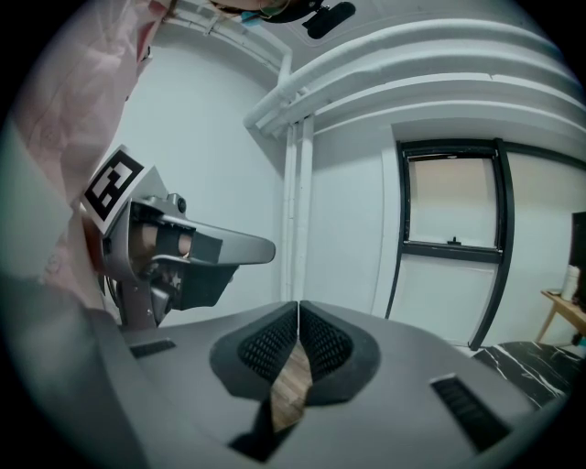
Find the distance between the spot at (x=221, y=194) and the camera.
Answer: About 104.2 cm from the camera.
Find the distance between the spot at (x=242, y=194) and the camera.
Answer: About 117.1 cm from the camera.
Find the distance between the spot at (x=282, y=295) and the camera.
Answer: About 120.1 cm from the camera.
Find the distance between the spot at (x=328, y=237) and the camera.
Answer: About 112.5 cm from the camera.
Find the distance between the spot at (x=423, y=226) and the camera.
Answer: About 87.5 cm from the camera.
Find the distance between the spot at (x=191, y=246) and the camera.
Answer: About 10.5 cm from the camera.
